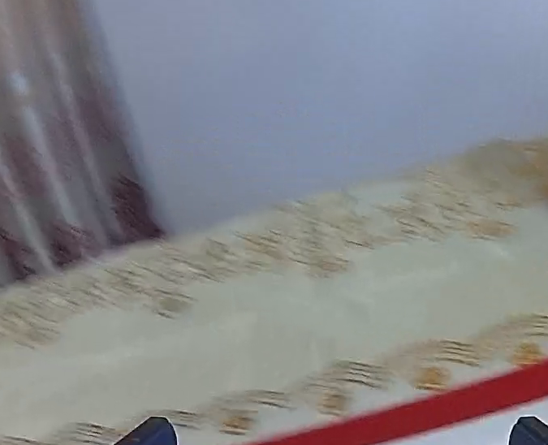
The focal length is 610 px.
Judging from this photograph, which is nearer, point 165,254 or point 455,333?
point 455,333

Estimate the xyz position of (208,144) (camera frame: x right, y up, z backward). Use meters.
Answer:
(-0.136, 0.161, -1.234)

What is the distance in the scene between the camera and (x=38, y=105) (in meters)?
1.128

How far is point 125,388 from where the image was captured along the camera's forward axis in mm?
365

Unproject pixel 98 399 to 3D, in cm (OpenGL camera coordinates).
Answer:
(-11.3, -10.9, -36.2)

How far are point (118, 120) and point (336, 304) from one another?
0.990m

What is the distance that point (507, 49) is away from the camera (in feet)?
3.307

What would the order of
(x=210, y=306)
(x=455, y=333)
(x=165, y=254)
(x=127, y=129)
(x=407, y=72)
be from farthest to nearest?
(x=127, y=129), (x=407, y=72), (x=165, y=254), (x=210, y=306), (x=455, y=333)

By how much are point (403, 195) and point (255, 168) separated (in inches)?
29.23

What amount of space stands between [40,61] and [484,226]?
39.37 inches

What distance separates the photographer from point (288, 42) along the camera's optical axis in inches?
43.10

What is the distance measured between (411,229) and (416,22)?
0.689 meters

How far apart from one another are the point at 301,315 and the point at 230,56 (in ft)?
2.769

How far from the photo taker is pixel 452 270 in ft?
1.271

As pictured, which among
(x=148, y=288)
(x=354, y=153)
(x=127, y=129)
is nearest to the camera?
(x=148, y=288)

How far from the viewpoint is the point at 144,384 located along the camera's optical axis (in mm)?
364

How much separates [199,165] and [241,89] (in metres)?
0.195

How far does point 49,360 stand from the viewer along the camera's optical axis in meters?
0.417

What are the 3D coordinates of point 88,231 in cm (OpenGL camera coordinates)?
(-39.2, -1.3, -123.8)

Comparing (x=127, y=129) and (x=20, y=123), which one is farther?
(x=127, y=129)

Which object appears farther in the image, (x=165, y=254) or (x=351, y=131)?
(x=351, y=131)

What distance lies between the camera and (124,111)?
1.260m

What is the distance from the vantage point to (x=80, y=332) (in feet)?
1.450
